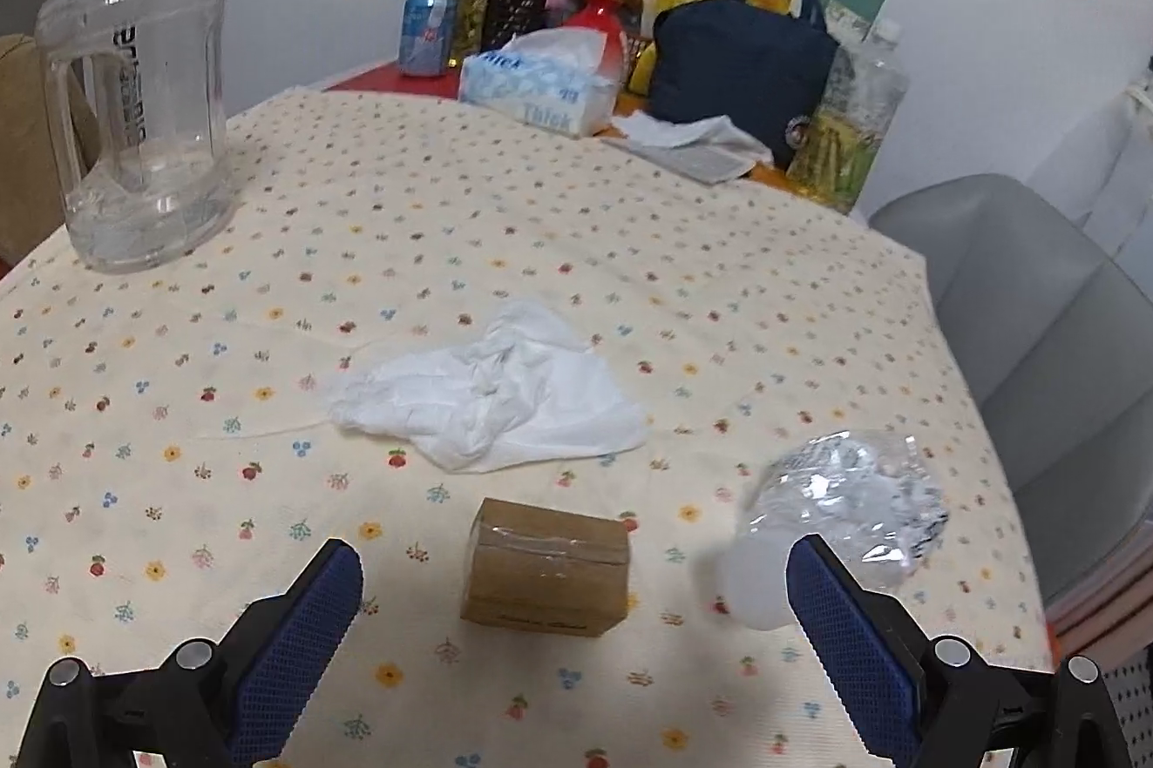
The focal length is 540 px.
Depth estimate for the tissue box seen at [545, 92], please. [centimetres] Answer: 43.8 centimetres.
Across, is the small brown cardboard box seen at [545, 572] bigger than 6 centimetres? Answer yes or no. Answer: No.
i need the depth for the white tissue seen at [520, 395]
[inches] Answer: 7.9 inches.
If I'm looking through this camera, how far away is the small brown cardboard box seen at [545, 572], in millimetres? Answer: 143 millimetres.
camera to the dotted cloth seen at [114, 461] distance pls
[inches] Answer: 6.0 inches.
